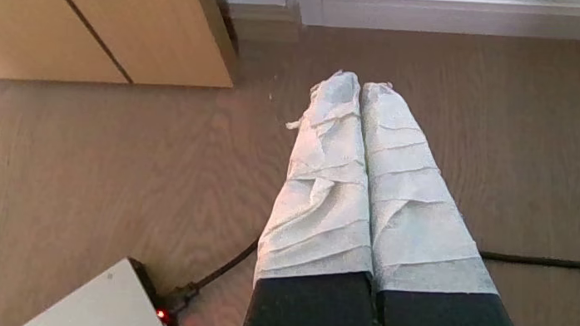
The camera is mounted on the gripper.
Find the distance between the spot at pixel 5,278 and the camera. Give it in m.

0.70 meters

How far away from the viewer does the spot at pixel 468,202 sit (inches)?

27 inches

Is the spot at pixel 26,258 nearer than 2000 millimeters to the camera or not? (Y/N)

Y

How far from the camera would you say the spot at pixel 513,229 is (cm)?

67 centimeters

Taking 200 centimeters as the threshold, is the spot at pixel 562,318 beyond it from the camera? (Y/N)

N

